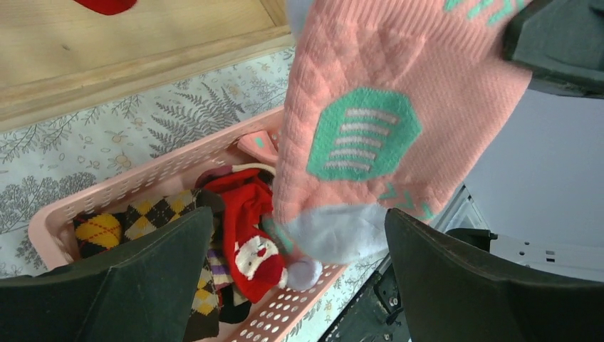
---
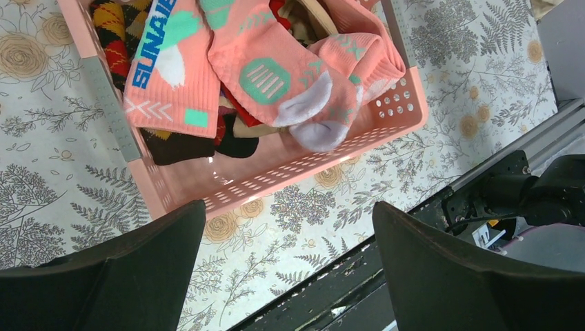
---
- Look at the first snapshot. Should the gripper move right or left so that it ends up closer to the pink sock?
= right
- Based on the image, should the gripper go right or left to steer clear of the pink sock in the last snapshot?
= right
